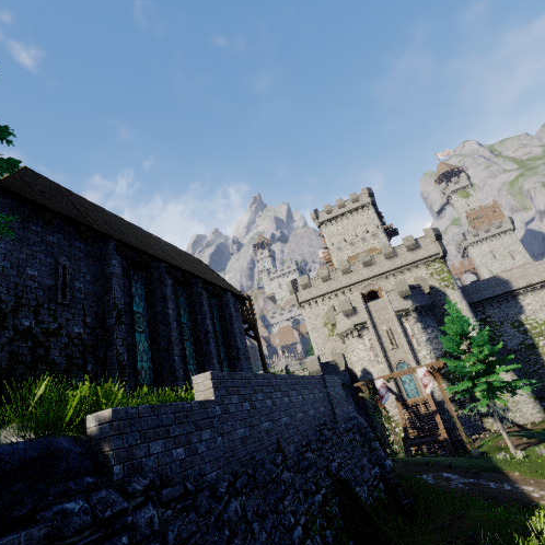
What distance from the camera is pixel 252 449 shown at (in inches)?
345

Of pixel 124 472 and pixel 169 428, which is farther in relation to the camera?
pixel 169 428

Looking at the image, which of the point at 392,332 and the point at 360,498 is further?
the point at 392,332

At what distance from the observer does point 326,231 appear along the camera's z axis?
211 feet

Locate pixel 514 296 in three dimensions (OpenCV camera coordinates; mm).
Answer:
(32235, 2893, 48948)

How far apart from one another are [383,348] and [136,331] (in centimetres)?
3502

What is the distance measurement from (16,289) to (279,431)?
8.33 meters

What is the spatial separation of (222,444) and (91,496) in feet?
11.2

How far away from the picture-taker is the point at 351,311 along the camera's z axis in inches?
1735

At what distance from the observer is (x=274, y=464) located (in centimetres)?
950

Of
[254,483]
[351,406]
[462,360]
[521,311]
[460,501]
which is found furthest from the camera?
[521,311]

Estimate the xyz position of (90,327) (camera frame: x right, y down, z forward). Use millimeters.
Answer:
(-5880, 1739, 11159)

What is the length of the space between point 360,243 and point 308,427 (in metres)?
51.6

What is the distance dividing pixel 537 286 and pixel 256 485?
2096 inches

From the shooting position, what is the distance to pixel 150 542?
5.01 metres

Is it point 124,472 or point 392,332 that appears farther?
point 392,332

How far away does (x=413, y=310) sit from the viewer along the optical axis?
4198 centimetres

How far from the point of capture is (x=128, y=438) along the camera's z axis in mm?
5429

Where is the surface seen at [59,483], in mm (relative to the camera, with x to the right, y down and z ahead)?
(-2661, 2597, 4470)

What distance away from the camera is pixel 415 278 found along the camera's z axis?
1749 inches

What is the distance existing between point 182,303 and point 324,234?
50.4 metres

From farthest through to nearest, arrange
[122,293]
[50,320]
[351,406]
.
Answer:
[351,406], [122,293], [50,320]

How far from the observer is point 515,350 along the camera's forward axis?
47.7m
